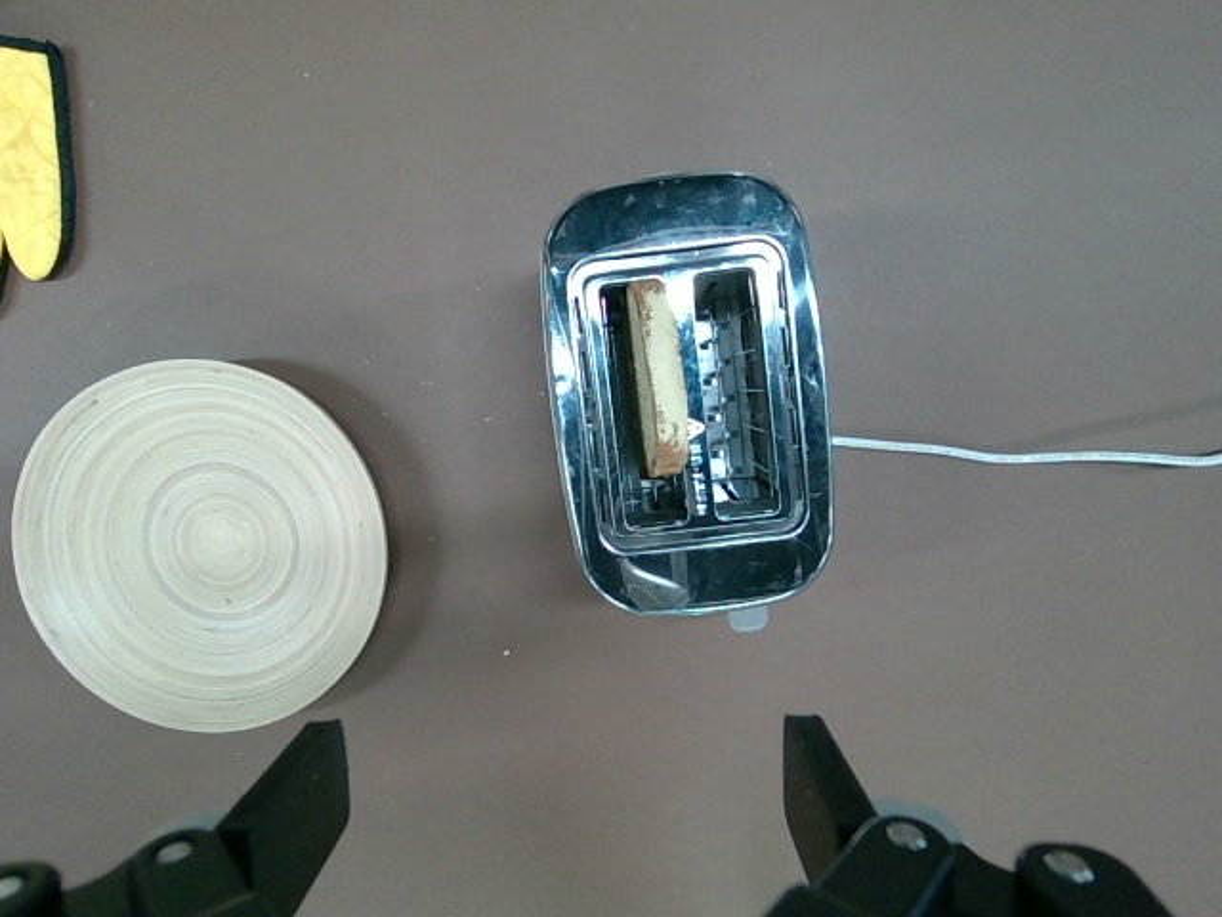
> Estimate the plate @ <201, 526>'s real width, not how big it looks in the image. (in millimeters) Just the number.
306
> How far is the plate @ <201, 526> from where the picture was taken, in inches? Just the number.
24.1
